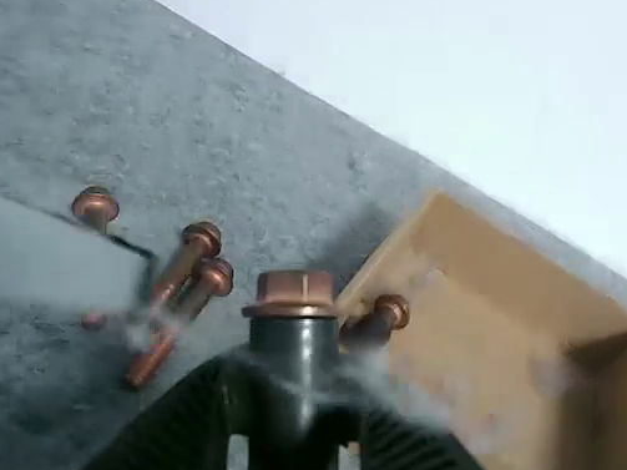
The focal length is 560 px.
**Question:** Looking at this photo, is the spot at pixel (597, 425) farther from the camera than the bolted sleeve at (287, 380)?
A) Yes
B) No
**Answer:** A) Yes

